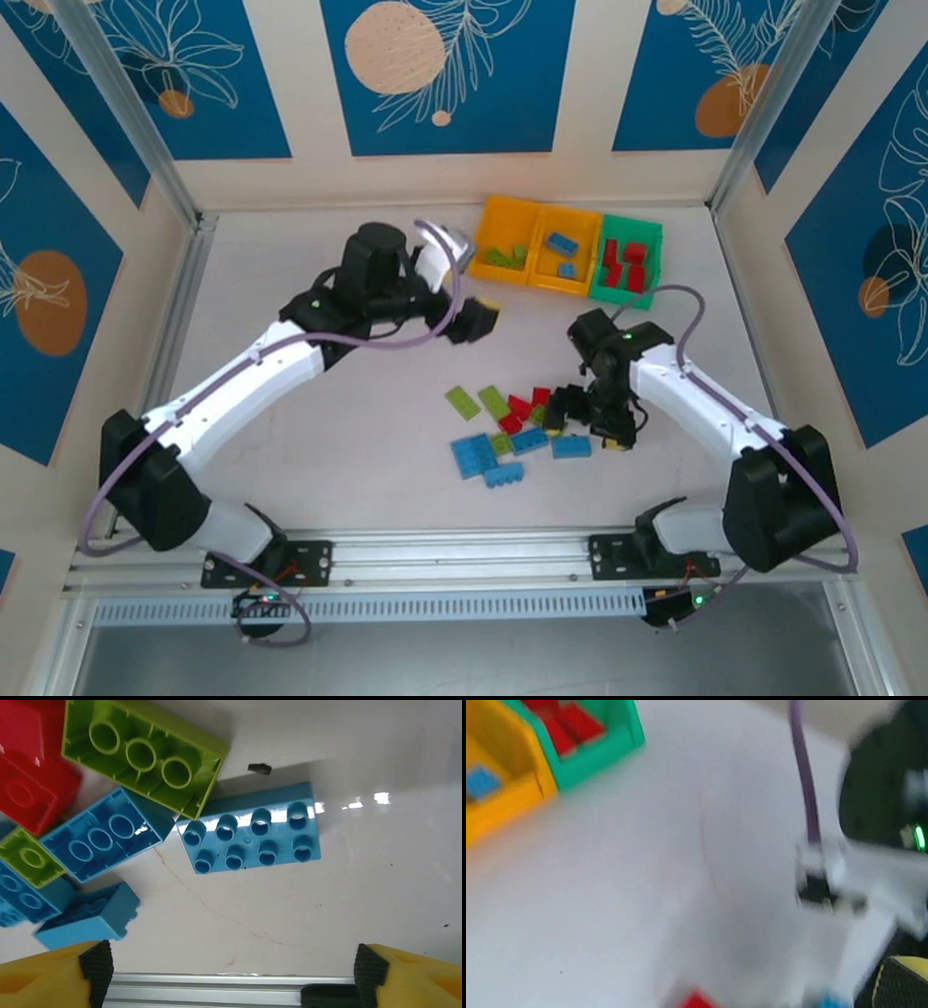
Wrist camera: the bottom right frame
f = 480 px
**From the TCP, which is closer: the small green light at (921, 838) or the containers at (486, 816)?**
small green light

